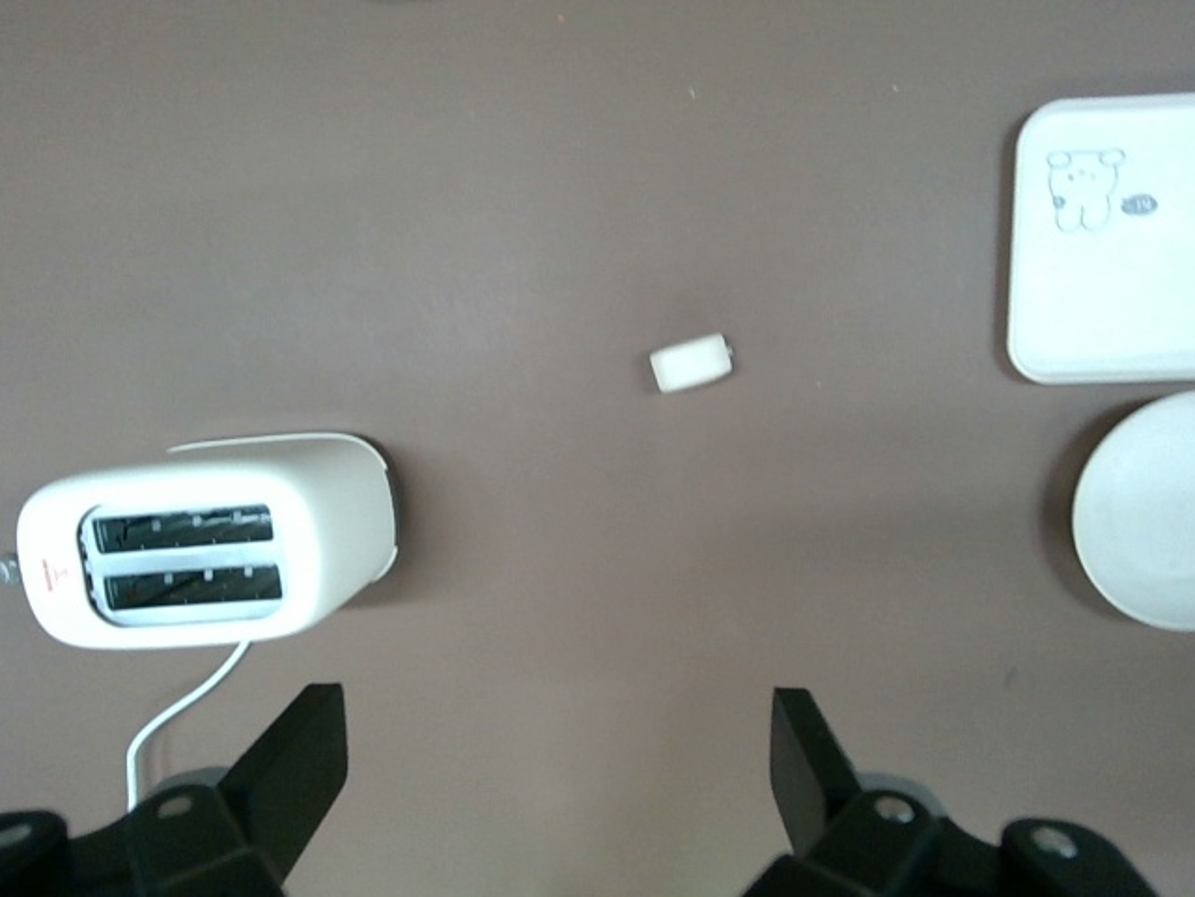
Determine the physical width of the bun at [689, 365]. 37 millimeters
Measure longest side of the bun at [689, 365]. 66 millimeters
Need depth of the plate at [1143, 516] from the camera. 613 millimeters
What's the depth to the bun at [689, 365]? 579 millimeters
